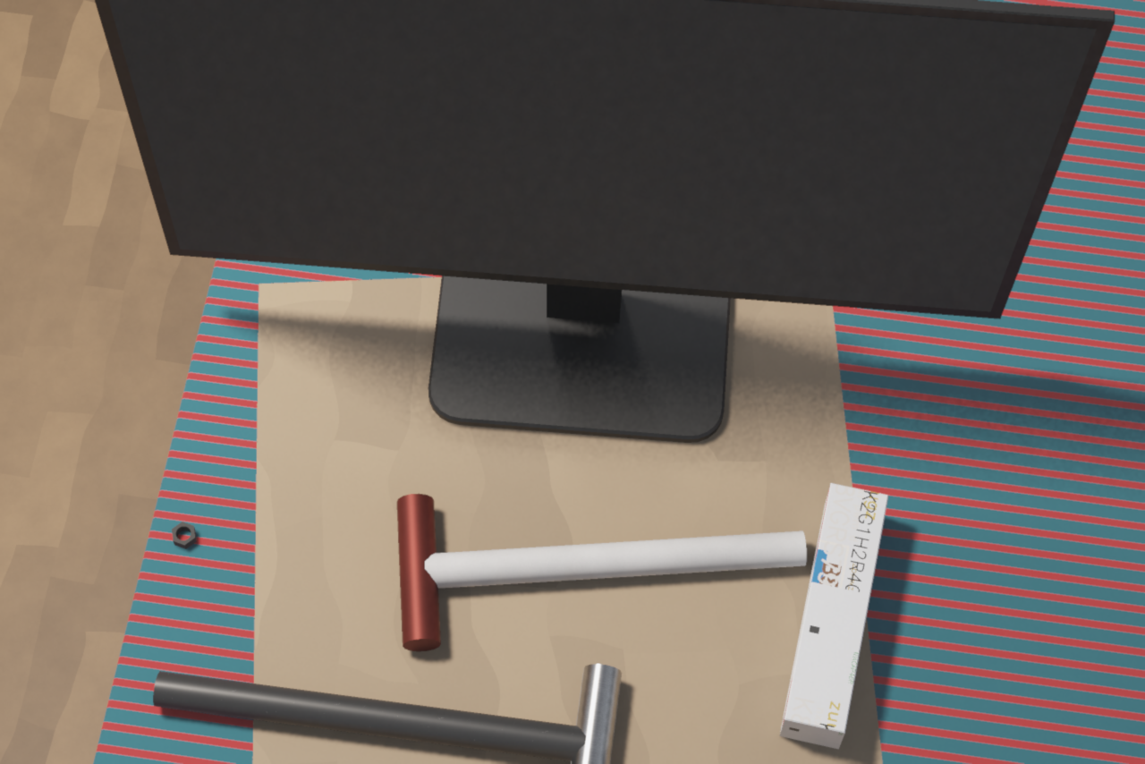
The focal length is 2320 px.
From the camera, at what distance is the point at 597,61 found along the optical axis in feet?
4.64

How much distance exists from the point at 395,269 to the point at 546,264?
0.11 metres

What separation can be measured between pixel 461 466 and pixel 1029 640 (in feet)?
1.40

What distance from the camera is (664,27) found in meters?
1.38

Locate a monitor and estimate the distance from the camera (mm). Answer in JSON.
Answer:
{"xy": [610, 170], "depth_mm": 1527}

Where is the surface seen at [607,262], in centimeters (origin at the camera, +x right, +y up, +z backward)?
(2.5, 8.4, -164.0)

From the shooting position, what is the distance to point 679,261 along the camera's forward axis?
163.1 centimetres

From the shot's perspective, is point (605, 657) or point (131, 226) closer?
point (605, 657)

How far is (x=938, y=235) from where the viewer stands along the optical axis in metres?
1.57

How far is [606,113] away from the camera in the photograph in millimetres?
1465

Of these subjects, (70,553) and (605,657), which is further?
(70,553)

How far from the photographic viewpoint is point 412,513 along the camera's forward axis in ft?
5.43

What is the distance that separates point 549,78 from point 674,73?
7.8 centimetres

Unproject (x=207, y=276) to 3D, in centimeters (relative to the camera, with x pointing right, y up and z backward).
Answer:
(-44.6, 12.8, -283.1)

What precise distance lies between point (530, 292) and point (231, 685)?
377 millimetres

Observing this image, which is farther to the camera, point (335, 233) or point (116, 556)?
point (116, 556)

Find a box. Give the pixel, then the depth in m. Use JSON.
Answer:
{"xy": [834, 616], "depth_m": 1.613}

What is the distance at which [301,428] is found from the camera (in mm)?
1714

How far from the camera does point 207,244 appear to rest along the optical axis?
1665mm
